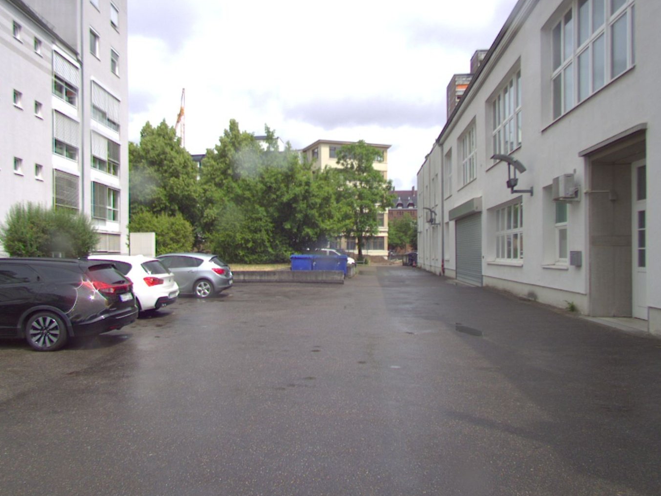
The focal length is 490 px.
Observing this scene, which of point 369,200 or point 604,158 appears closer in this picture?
point 604,158

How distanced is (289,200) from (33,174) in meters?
13.5

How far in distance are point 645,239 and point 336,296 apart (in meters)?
9.51

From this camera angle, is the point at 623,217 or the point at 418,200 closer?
the point at 623,217

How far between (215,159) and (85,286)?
136ft

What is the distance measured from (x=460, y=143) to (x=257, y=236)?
1279 cm

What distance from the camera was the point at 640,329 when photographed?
916 cm

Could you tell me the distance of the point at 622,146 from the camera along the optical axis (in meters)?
9.81

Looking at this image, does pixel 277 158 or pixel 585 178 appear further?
pixel 277 158

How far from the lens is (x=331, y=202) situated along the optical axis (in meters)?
31.2

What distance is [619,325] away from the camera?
9.75 m

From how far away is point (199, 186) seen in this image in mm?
45879

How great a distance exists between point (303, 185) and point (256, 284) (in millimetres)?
9983

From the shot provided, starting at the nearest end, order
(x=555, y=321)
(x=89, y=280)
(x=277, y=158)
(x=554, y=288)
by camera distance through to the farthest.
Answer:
1. (x=89, y=280)
2. (x=555, y=321)
3. (x=554, y=288)
4. (x=277, y=158)

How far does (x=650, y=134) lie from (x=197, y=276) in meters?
12.4

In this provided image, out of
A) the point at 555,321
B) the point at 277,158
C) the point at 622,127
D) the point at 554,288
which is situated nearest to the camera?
the point at 622,127

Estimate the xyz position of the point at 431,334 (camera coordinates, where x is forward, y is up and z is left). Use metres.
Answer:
(9.51, -1.60, -1.91)

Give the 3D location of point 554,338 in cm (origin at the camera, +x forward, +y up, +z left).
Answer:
(856, -149, -378)

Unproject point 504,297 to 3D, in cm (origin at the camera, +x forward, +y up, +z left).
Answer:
(1634, -155, -562)

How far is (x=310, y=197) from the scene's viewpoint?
1210 inches

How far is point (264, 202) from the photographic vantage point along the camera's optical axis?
3241 centimetres

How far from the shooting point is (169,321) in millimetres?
11074

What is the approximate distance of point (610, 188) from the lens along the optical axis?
429 inches
